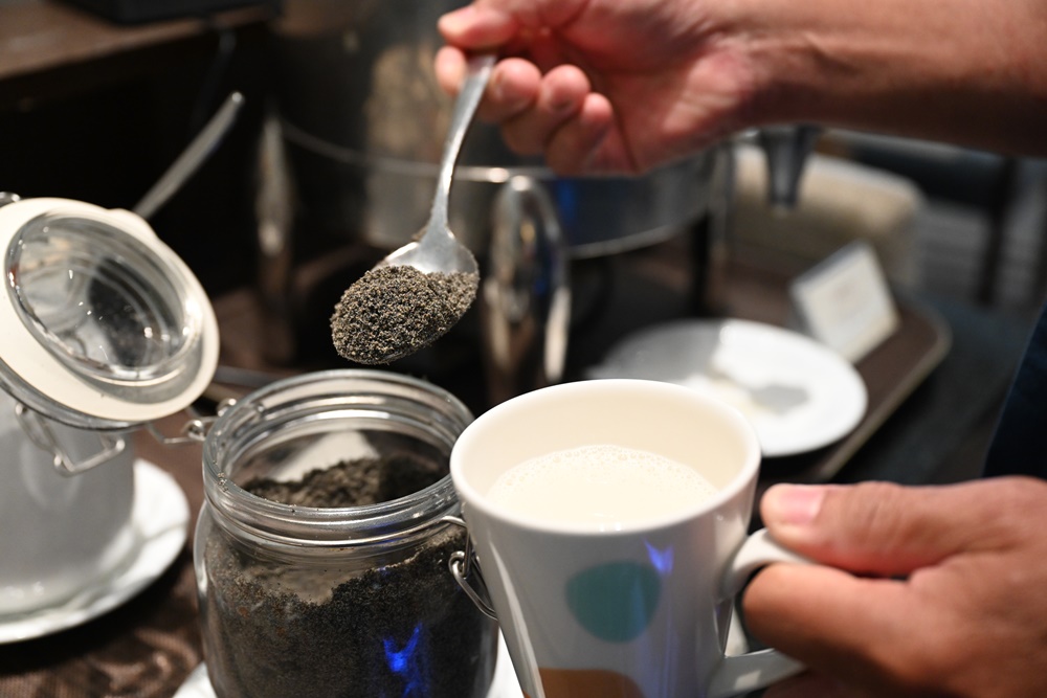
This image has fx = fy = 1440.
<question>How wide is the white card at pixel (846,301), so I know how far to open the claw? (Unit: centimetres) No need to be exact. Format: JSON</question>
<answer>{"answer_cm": 7}</answer>
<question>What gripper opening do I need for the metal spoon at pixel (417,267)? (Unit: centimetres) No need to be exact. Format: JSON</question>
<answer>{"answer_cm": 3}</answer>
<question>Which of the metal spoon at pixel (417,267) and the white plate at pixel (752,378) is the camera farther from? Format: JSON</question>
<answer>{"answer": "white plate"}</answer>
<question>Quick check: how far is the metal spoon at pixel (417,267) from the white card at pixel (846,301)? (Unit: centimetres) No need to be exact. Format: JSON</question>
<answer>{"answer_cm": 42}</answer>
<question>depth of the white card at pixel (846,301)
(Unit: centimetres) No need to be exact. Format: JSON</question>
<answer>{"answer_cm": 90}</answer>
